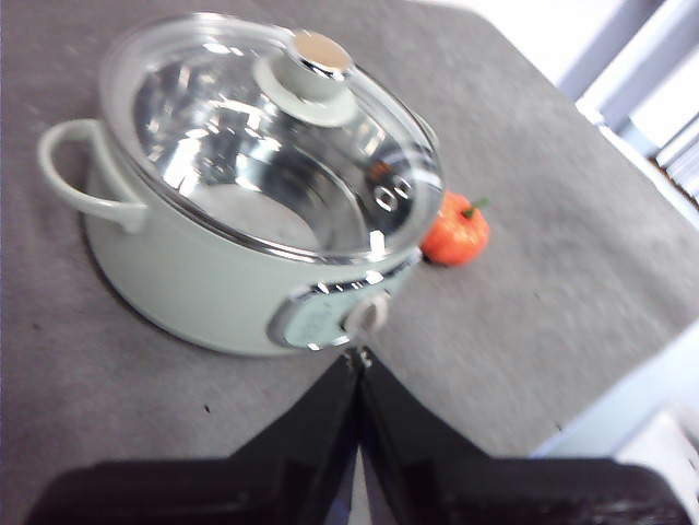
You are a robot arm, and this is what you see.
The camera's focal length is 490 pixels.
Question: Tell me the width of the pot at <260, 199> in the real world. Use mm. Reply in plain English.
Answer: The real width of the pot at <260, 199> is roughly 232 mm.

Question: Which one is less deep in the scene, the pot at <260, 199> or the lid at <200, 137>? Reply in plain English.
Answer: Of the pot at <260, 199> and the lid at <200, 137>, the one in front from the camera's view is the lid.

